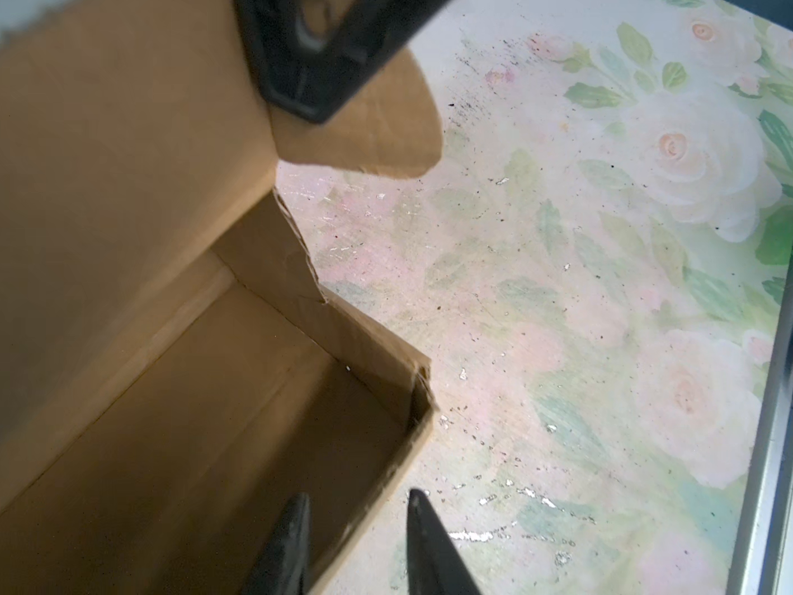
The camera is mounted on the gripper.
Prompt: hmm, the cardboard @ column 4, row 225... left of my hand or right?
Response: left

Prompt: Give me the range from the camera to the cardboard @ column 4, row 225. I need it in mm. Just the number.
Response: 60

Prompt: Compute the up-down displacement of the cardboard @ column 4, row 225 from the gripper's pointing axis in the gripper frame. I need it in mm.
Response: 70 up

